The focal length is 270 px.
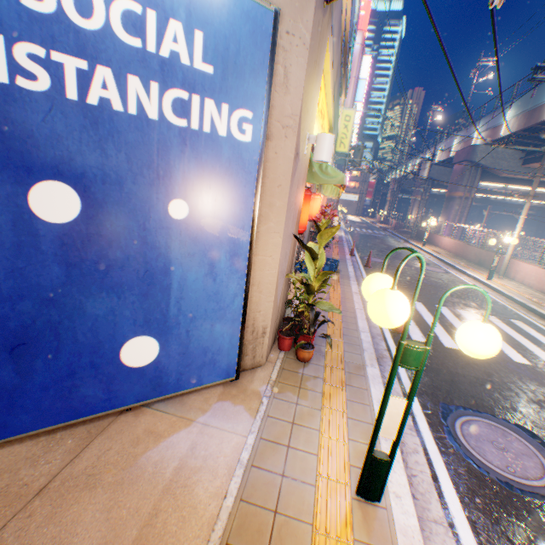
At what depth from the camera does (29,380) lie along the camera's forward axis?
2.56m

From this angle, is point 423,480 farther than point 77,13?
Yes

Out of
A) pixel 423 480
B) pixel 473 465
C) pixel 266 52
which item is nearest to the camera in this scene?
pixel 266 52

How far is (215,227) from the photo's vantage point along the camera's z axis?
3074 millimetres

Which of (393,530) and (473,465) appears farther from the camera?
(473,465)

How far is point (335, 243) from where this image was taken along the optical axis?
742 inches

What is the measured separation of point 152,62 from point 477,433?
19.4 ft

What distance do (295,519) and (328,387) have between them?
74.6 inches

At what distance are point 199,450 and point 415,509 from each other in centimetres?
229

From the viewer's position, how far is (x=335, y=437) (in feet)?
10.7

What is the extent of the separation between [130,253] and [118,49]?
1.69 m

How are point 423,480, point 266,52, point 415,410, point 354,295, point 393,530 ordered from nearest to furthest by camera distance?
1. point 393,530
2. point 266,52
3. point 423,480
4. point 415,410
5. point 354,295

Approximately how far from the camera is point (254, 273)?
3.80 metres

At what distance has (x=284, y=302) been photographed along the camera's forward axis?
5.61m

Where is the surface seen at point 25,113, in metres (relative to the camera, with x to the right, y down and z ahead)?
(-1.84, -1.18, 2.03)

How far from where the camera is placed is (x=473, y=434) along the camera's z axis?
387 centimetres

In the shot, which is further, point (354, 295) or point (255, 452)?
point (354, 295)

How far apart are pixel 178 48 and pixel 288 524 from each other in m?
4.24

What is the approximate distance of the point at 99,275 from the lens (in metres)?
2.60

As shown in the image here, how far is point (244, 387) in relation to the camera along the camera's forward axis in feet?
12.8

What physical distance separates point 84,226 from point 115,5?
1.74m

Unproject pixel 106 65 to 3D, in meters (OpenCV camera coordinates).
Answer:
(-1.33, -1.66, 2.19)

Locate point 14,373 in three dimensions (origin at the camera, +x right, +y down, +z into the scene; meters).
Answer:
(-2.35, 0.92, 2.48)
